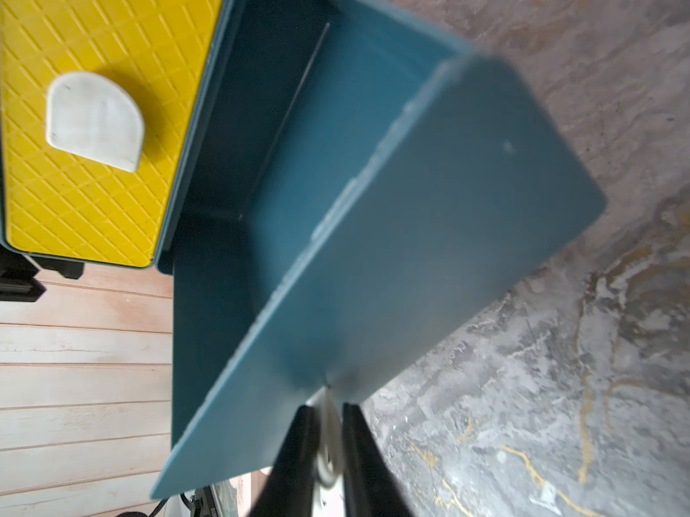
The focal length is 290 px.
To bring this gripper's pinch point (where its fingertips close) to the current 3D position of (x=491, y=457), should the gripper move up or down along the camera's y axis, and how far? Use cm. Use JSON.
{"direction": "down", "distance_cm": 4.4}

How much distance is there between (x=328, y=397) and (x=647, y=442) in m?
0.120

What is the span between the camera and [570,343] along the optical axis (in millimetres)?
134

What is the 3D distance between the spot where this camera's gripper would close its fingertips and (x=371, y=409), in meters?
0.138

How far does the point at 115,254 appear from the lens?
0.166 m

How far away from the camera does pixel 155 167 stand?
0.484 feet

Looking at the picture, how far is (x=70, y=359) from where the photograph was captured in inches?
19.75

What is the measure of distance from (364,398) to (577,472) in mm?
96

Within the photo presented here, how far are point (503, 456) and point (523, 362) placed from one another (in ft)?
0.144

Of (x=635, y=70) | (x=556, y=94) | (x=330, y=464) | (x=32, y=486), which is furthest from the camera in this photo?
(x=32, y=486)

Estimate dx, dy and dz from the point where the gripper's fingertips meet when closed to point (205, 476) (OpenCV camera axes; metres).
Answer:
(-0.056, 0.038, 0.026)

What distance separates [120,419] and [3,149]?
2.032 ft

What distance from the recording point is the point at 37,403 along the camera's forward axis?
1.566 ft

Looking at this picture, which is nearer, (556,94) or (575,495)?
(575,495)

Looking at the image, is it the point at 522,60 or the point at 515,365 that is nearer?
the point at 515,365

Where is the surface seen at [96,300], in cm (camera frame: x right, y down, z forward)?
(-46.6, 7.4, 52.0)

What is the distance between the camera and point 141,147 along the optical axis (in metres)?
0.132

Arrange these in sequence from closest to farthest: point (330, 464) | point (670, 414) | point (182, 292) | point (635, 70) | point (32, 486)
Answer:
point (330, 464)
point (670, 414)
point (635, 70)
point (182, 292)
point (32, 486)

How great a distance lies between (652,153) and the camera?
12.3cm

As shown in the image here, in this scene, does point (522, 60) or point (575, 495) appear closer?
point (575, 495)

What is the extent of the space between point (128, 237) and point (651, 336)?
25.1 centimetres

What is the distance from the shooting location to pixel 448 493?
0.541ft

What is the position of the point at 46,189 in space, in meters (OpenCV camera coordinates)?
(-0.149, -0.032, 0.137)

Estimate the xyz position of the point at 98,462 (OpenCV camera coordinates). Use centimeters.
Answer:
(-47.1, 36.5, 53.3)

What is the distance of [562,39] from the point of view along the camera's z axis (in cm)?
15.6

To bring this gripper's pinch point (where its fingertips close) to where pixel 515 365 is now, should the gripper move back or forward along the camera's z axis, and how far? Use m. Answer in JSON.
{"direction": "forward", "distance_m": 0.054}

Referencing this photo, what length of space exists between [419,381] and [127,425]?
0.650 m
